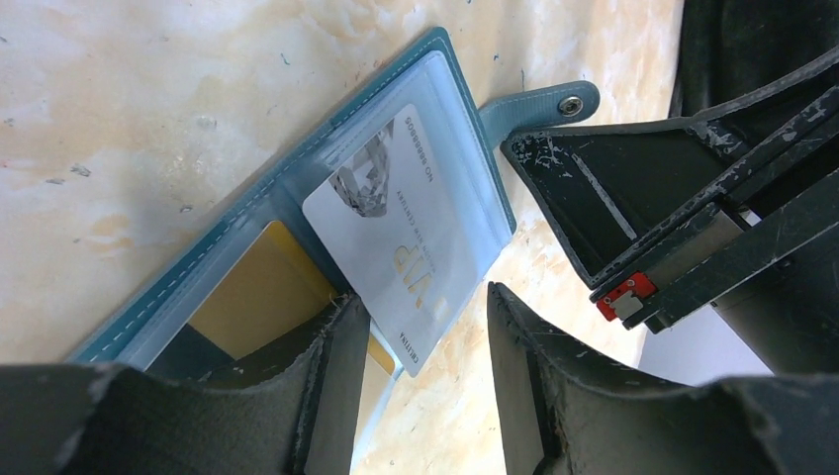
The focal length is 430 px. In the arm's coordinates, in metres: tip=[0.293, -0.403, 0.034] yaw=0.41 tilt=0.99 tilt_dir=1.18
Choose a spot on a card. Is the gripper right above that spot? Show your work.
Card: at (380, 210)
Spot straight below the gripper: (408, 286)
Error right in the image ≈ -0.013 m
Error up in the image ≈ 0.030 m
Image right, in the arm's axes = (cos(yaw), sin(yaw)) = (cos(0.41), sin(0.41)) = (0.917, 0.399)
Image up, in the arm's axes = (-sin(yaw), cos(yaw)) = (-0.399, 0.917)
Move = error right · image right + error up · image up = -0.013 · (0.917, 0.399) + 0.030 · (-0.399, 0.917) = (-0.024, 0.022) m
New position = tip + move = (0.293, -0.403) + (-0.024, 0.022) = (0.269, -0.381) m
Distance to move = √((-0.024)² + 0.022²) = 0.033 m
Lined up (within 0.02 m)? 0.033 ≥ 0.02, so no
